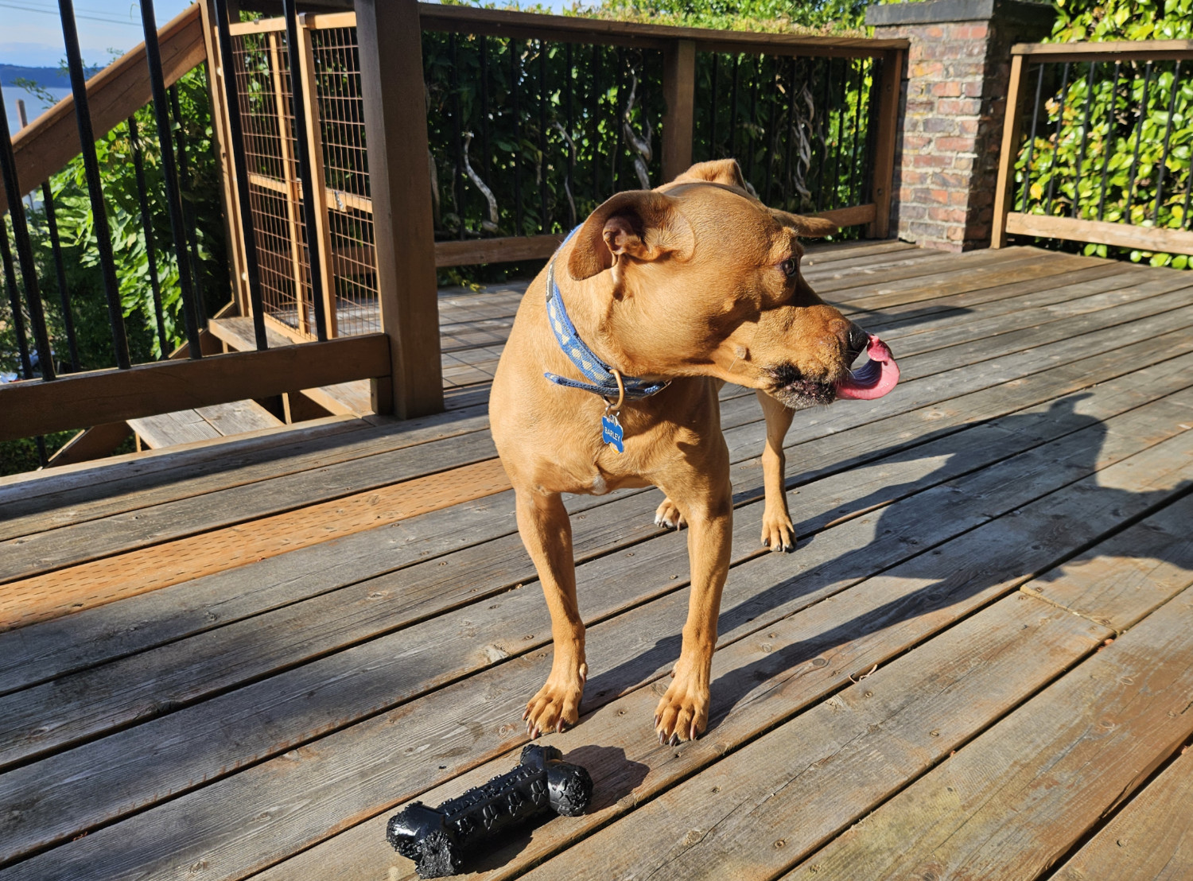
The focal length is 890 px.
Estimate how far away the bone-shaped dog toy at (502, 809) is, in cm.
149.1
